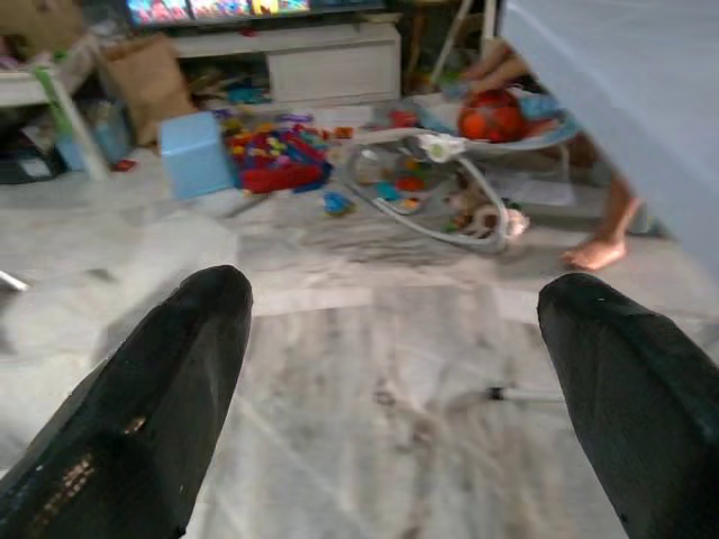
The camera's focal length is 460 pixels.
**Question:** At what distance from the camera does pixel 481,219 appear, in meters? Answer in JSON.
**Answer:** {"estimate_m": 1.255}

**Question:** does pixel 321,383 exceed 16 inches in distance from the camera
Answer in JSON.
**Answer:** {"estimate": true}

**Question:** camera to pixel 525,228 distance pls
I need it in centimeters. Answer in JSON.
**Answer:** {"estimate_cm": 126.0}

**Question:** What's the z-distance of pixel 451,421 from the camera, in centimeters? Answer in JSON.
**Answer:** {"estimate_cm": 89.5}

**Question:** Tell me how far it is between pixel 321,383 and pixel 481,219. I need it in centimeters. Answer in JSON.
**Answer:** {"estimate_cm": 62.9}

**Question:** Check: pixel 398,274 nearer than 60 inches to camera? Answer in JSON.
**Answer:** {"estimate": true}

